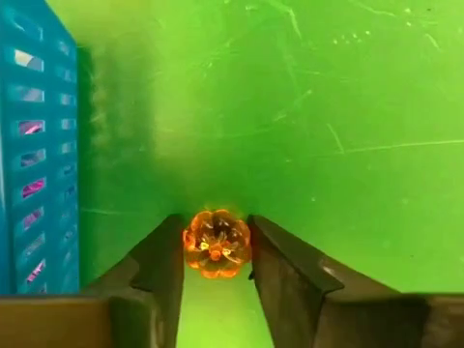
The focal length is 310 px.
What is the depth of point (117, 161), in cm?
10.6
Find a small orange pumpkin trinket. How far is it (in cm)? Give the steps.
Position in the image: (217, 243)
Opposite edges: (214, 210), (218, 277)
Size in pixels = sqrt((218 - 214)^2 + (277 - 210)^2) = 67 px
Physical size ≈ 2.1 cm
Distance = focal length * physical size / size in pixels = 310 * 2.1 / 67 = 9.7 cm
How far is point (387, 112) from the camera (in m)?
0.095
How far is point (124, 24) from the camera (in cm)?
10.0
